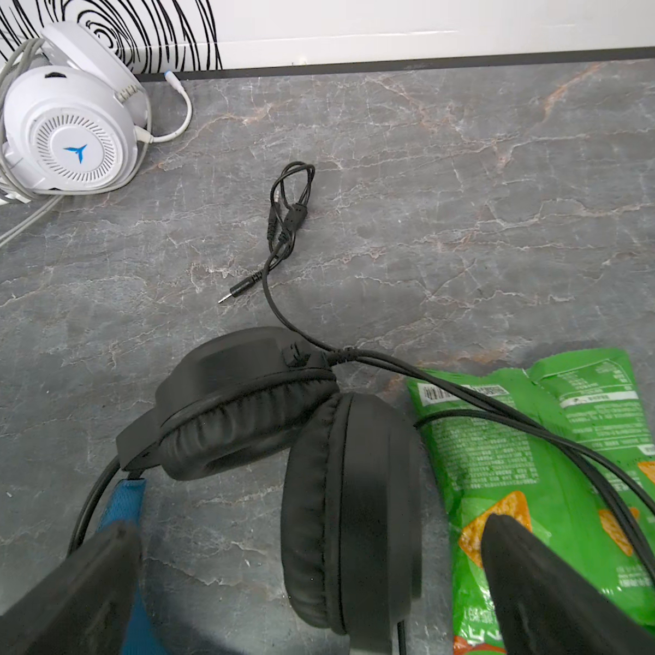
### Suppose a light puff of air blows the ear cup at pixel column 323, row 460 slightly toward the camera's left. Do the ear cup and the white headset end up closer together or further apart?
closer together

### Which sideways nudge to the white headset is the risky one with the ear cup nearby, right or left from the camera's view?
right

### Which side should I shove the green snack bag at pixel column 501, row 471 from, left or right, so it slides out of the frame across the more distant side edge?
right

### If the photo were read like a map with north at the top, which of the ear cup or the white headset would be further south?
the ear cup

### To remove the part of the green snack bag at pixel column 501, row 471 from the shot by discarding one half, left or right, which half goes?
right

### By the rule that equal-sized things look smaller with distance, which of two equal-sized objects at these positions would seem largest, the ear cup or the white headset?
the ear cup

